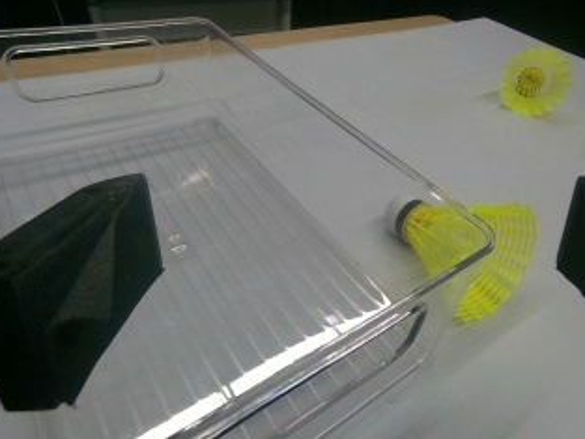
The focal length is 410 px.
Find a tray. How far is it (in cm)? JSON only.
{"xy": [292, 314], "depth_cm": 19.9}
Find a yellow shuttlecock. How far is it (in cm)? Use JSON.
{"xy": [537, 75], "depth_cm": 39.8}
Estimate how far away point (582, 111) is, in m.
0.44
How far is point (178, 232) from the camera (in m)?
0.23
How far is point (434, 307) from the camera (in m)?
0.14
